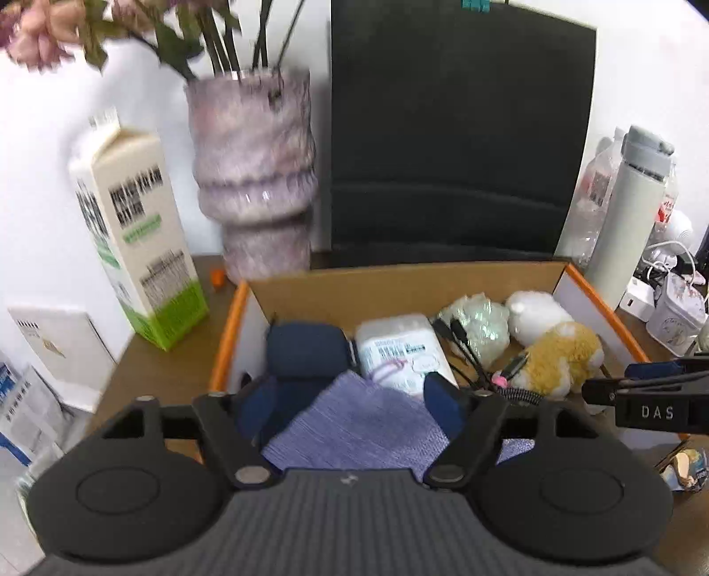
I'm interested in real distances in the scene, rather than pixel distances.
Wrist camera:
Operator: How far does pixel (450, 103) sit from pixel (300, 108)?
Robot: 13.3 cm
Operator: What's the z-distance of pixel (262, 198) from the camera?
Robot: 28.7 cm
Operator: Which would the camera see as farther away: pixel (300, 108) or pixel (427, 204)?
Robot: Pixel (427, 204)
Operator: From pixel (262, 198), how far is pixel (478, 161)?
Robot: 20.3 cm
